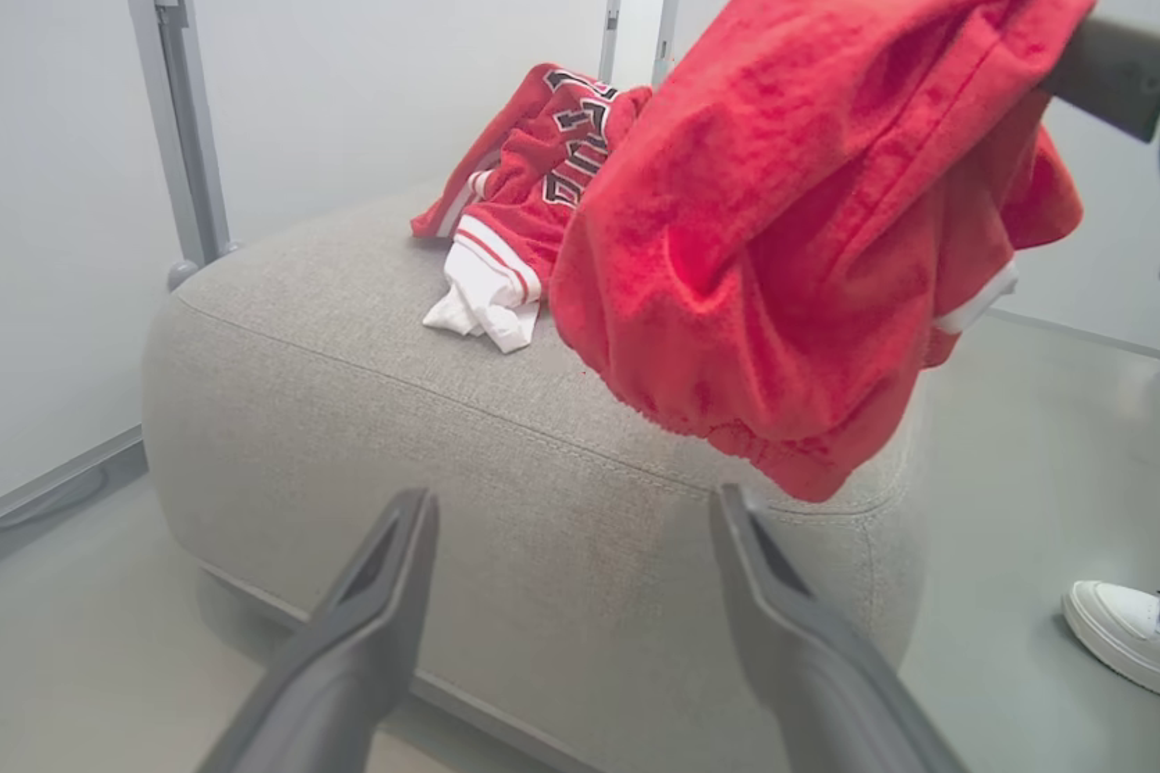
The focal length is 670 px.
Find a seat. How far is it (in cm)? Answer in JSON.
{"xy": [530, 510], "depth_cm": 34.8}
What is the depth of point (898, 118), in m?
0.152
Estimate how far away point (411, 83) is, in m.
0.923
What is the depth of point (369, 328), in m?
0.402
